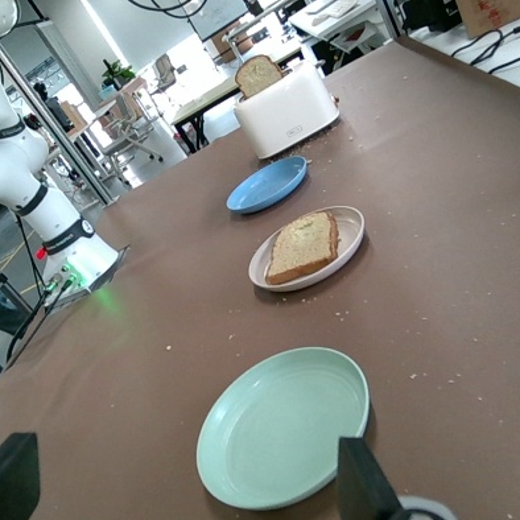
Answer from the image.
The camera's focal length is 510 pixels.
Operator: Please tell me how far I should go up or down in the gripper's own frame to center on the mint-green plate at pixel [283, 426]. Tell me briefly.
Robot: It's 16.1 centimeters down in the gripper's frame.
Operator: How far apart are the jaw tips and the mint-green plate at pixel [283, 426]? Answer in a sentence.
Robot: The separation between the fingertips and the mint-green plate at pixel [283, 426] measures 40.5 centimeters.
